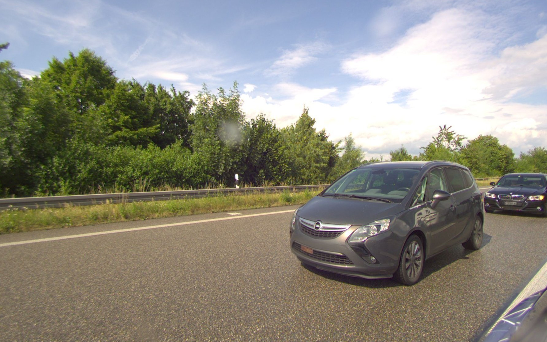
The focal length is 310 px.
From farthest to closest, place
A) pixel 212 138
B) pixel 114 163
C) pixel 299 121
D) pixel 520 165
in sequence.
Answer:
pixel 520 165 > pixel 299 121 > pixel 212 138 > pixel 114 163

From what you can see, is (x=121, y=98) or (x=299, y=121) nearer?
(x=121, y=98)

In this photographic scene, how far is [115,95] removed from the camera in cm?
1685

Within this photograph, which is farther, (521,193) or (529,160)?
(529,160)

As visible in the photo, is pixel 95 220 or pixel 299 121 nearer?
pixel 95 220

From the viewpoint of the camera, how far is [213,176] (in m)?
15.1

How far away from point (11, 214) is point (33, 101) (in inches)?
204

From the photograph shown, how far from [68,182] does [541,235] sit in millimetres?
13920

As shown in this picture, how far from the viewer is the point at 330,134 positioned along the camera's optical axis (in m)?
26.0

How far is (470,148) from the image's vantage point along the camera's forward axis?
5782 centimetres

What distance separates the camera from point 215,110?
15.7 metres

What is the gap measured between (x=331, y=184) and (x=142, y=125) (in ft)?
56.1

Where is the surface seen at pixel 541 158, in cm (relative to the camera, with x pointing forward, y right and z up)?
(7574, 6515, 283)

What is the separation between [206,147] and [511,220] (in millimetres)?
11970

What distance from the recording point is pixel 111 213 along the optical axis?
29.5ft

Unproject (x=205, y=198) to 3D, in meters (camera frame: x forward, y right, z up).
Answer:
(11.65, -2.61, -1.02)

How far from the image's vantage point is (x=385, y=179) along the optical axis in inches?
247

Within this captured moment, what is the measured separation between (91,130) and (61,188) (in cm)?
334

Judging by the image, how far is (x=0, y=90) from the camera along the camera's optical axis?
35.2 ft

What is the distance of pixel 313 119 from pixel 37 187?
1931 centimetres

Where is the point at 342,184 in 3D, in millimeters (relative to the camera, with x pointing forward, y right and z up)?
(5718, 1290, -241)

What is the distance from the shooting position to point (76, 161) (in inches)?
433

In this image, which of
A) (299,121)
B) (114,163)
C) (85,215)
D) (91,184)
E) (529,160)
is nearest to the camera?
(85,215)
